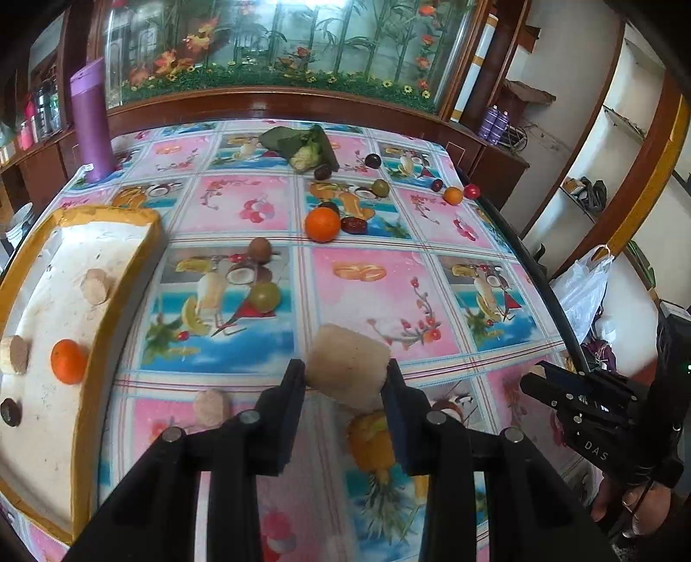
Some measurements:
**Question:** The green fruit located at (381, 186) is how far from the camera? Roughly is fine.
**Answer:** 34 centimetres

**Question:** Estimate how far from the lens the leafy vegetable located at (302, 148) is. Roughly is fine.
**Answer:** 33 centimetres

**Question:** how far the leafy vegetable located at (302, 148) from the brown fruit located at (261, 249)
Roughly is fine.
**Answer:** 20 centimetres

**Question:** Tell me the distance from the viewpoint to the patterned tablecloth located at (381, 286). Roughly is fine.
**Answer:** 25 centimetres

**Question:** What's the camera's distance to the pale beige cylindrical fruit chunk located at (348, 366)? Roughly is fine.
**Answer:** 11 centimetres

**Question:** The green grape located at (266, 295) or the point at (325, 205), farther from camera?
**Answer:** the point at (325, 205)

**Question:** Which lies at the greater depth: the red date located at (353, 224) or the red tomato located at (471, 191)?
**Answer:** the red tomato

